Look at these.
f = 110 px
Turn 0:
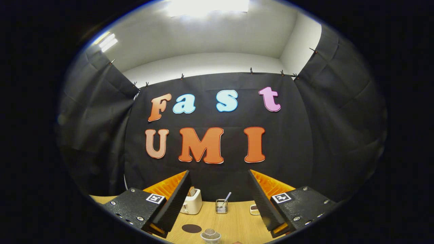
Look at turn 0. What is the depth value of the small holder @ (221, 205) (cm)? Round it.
45
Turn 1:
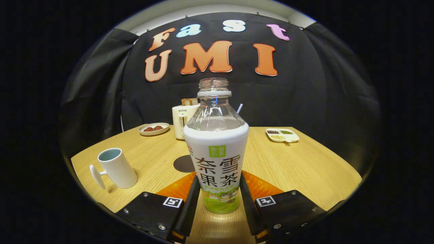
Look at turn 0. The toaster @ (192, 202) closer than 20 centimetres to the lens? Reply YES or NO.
NO
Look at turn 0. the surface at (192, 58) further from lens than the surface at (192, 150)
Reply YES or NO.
YES
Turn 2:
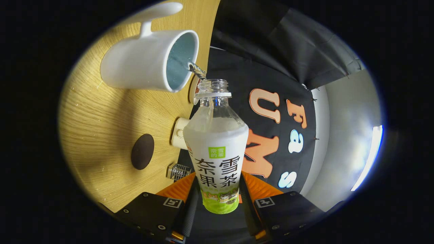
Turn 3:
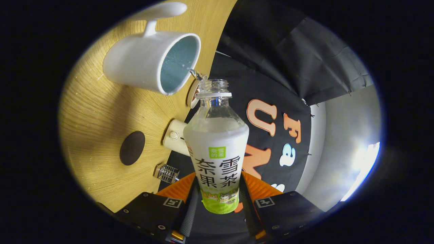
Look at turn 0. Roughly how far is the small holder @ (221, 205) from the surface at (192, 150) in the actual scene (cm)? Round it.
47
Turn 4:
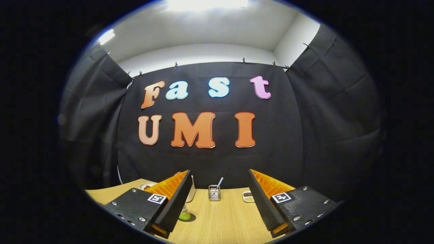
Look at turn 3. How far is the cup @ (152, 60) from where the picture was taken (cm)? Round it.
4
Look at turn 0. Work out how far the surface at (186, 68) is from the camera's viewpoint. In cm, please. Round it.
148
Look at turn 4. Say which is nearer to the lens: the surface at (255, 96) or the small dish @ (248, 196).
small dish @ (248, 196)
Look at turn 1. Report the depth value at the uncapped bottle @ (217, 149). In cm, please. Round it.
8
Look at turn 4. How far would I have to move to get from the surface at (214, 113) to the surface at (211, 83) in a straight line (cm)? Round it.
32
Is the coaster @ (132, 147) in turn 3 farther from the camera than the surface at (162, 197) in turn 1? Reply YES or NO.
YES
